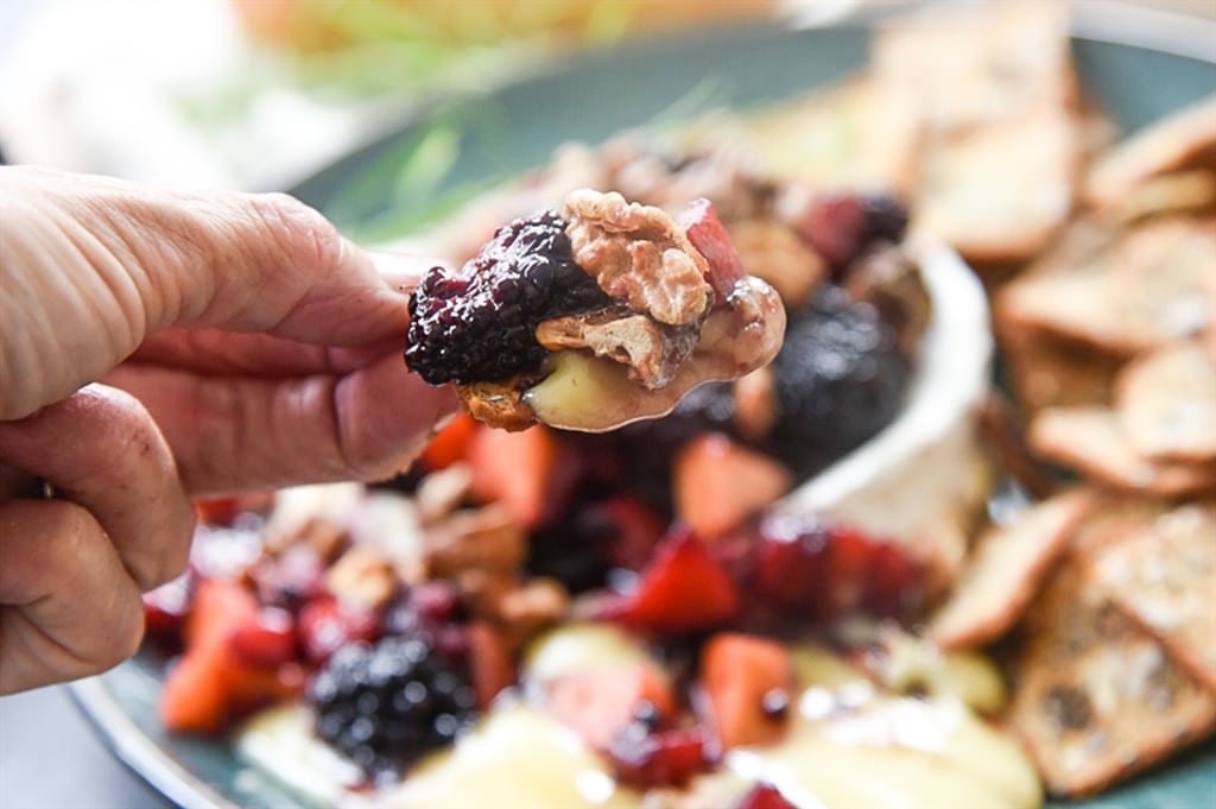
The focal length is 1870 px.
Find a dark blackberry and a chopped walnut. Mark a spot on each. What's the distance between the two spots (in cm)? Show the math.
Dark blackberry: at (498, 305), depth ≈ 21.4 cm
Chopped walnut: at (624, 342), depth ≈ 21.2 cm
Difference across the image ≈ 1.5 cm
Depth difference = 21.4 - 21.2 = 0.2 cm
Distance = sqrt(difference across the image^2 + depth difference^2) = sqrt(1.5^2 + 0.2^2) = 1.5 cm
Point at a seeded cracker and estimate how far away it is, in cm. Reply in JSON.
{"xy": [1007, 572], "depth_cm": 32.1}
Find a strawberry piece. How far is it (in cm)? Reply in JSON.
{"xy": [221, 664], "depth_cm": 31.5}
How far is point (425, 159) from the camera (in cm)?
46.7
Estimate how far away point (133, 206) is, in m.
0.212
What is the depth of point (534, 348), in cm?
21.6
